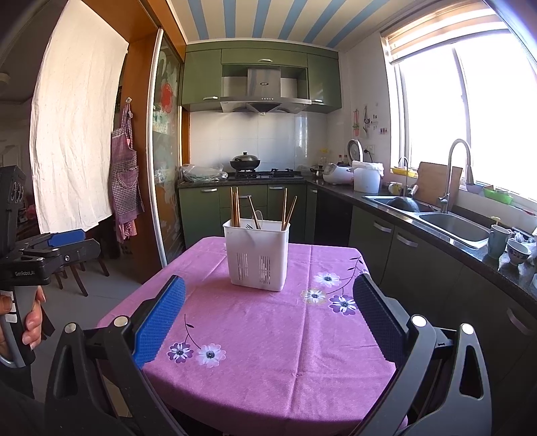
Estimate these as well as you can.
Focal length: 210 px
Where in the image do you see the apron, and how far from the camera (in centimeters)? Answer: [126, 181], 120.6 centimeters
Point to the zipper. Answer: zipper not visible
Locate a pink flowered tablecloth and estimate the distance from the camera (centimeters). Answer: [268, 335], 34.4 centimeters
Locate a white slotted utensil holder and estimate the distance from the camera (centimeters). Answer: [256, 257], 45.6 centimeters
